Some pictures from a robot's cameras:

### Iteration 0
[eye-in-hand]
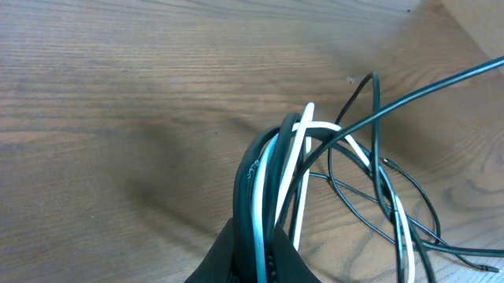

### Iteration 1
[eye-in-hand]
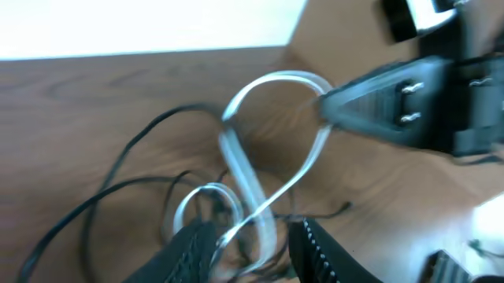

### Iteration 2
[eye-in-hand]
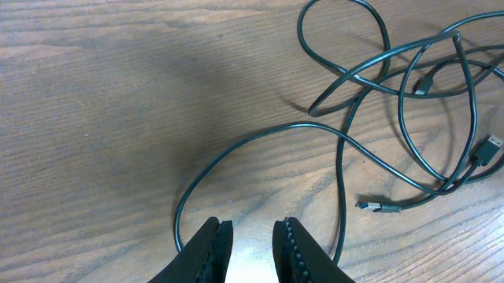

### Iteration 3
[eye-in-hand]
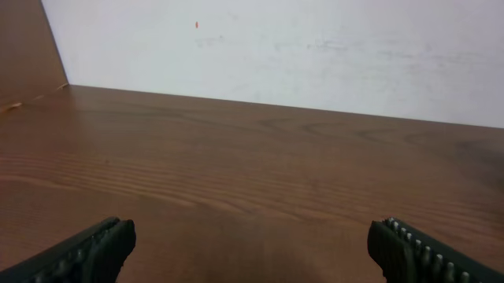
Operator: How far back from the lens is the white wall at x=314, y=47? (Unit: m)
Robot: 0.541 meters
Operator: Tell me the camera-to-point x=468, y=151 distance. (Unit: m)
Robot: 0.480 meters
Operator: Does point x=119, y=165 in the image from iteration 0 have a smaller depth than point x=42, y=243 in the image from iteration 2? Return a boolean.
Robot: false
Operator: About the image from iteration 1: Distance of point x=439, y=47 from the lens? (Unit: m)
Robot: 0.193 meters
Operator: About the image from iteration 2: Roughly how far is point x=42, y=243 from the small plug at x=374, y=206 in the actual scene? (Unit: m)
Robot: 0.273 meters
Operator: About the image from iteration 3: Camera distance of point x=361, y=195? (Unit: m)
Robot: 0.362 meters
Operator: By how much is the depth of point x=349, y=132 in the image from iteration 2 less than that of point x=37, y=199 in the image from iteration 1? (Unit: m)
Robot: 0.061 meters
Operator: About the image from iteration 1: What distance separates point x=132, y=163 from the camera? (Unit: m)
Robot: 0.396 meters
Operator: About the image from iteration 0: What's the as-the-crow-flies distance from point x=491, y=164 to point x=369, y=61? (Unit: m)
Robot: 0.298 meters
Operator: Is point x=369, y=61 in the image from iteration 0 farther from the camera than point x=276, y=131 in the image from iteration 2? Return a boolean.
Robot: true
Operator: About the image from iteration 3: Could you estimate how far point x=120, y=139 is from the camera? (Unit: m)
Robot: 0.448 meters
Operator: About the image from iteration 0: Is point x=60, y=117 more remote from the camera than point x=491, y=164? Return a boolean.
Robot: false
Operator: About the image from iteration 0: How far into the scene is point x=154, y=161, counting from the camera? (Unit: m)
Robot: 0.278 meters
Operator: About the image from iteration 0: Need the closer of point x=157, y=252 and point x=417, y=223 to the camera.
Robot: point x=157, y=252
